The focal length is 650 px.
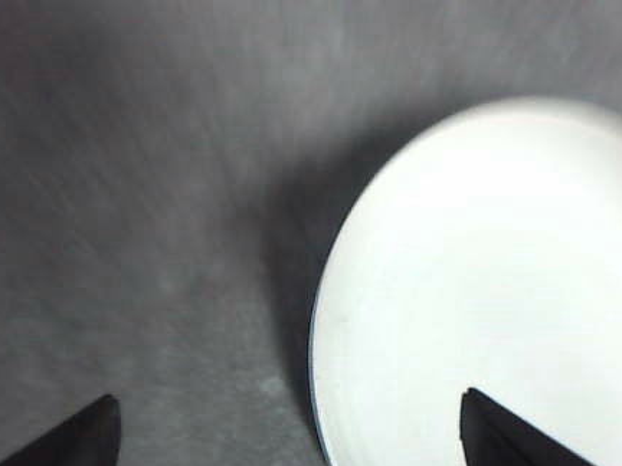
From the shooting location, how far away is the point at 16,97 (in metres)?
0.258

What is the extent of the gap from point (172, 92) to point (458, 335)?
0.158 metres

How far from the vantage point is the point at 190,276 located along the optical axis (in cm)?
25.9

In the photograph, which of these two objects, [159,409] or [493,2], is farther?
[493,2]

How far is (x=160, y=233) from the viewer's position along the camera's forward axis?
0.260 m

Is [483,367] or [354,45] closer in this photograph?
[483,367]

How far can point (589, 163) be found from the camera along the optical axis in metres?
0.308

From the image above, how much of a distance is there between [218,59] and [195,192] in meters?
0.060

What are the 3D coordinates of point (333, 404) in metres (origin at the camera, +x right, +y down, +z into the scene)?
(0.009, 0.066, 0.249)

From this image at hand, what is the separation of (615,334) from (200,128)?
0.667 feet

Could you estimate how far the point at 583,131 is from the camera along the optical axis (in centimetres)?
29.9

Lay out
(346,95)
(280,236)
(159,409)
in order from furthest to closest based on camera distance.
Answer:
(346,95) → (280,236) → (159,409)

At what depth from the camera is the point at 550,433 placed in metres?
0.279

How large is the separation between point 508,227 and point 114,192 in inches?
6.71

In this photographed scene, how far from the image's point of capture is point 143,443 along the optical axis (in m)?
0.241

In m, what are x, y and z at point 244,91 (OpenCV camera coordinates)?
(-0.029, -0.061, 0.281)

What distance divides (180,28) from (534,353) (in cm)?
20.6

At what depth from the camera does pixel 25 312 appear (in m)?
0.242

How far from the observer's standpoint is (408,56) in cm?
30.3

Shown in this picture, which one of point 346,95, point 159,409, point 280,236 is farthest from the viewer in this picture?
point 346,95

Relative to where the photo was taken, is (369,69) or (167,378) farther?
(369,69)

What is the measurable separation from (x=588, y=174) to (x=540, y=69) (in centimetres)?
5.5

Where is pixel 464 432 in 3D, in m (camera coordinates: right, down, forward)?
(0.028, 0.036, 0.118)
